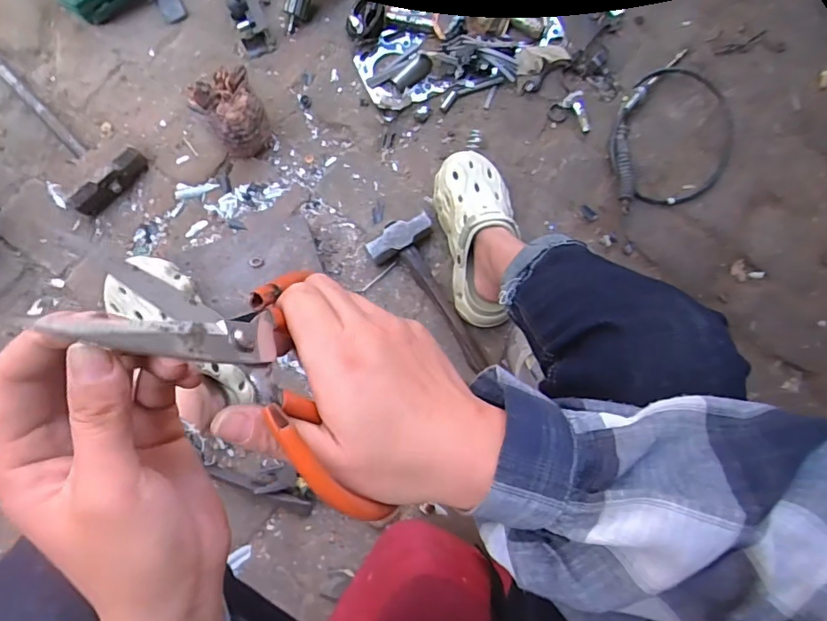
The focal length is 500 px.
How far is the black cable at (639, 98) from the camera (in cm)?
75.5
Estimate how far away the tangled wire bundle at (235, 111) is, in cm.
72.4
